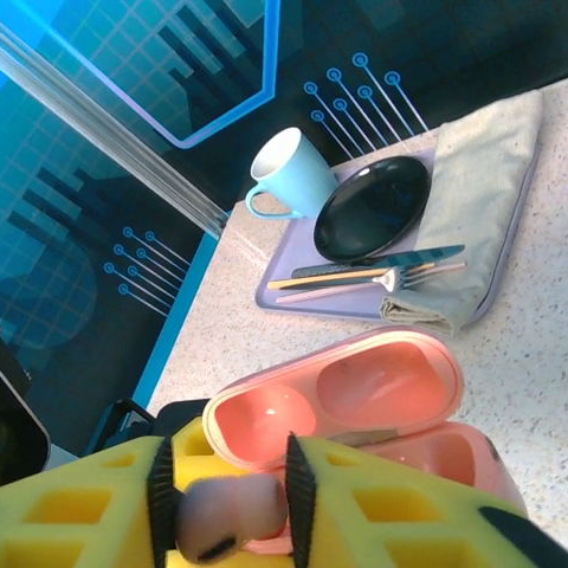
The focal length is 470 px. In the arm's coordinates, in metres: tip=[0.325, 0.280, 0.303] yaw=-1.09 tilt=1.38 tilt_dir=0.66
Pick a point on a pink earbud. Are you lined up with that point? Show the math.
Pink earbud: pixel (224, 516)
Spot straight below the gripper: (229, 460)
Gap right in the picture ≈ 0.000 m
Gap up in the picture ≈ -0.011 m
Picture right, in the arm's axes = (cos(yaw), sin(yaw)) = (cos(-1.09), sin(-1.09)) = (0.462, -0.887)
Picture up, in the arm's axes = (-sin(yaw), cos(yaw)) = (0.887, 0.462)
Move = gap right * picture right + gap up * picture up = 0.000 * (0.462, -0.887) + (-0.011) * (0.887, 0.462) = (-0.010, -0.005) m
Target = tip + move = (0.325, 0.280) + (-0.010, -0.005) = (0.315, 0.275) m
Length of the move = sqrt((-0.010)^2 + (-0.005)^2) = 0.011 m
Lined up (within 0.02 m)? 0.011 < 0.02, so yes
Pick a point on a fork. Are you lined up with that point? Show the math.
Fork: pixel (399, 281)
Spot straight below the gripper: (229, 460)
Gap right in the picture ≈ -0.020 m (as if seen from straight overhead; perspective puts the point's pixel right of the landing spot)
Gap up in the picture ≈ 0.291 m
Picture right, in the arm's axes = (cos(yaw), sin(yaw)) = (cos(-1.09), sin(-1.09)) = (0.462, -0.887)
Picture up, in the arm's axes = (-sin(yaw), cos(yaw)) = (0.887, 0.462)
Move = gap right * picture right + gap up * picture up = -0.020 * (0.462, -0.887) + 0.291 * (0.887, 0.462) = (0.249, 0.152) m
Target = tip + move = (0.325, 0.280) + (0.249, 0.152) = (0.574, 0.432) m
Length of the move = sqrt(0.249^2 + 0.152^2) = 0.292 m
Lined up (within 0.02 m)? 0.292 >= 0.02, so no
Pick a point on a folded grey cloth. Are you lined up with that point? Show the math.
Folded grey cloth: pixel (482, 191)
Spot straight below the gripper: (229, 460)
Gap right in the picture ≈ 0.083 m
Gap up in the picture ≈ 0.331 m
Picture right, in the arm's axes = (cos(yaw), sin(yaw)) = (cos(-1.09), sin(-1.09)) = (0.462, -0.887)
Picture up, in the arm's axes = (-sin(yaw), cos(yaw)) = (0.887, 0.462)
Move = gap right * picture right + gap up * picture up = 0.083 * (0.462, -0.887) + 0.331 * (0.887, 0.462) = (0.332, 0.079) m
Target = tip + move = (0.325, 0.280) + (0.332, 0.079) = (0.657, 0.359) m
Length of the move = sqrt(0.332^2 + 0.079^2) = 0.341 m
Lined up (within 0.02 m)? 0.341 >= 0.02, so no
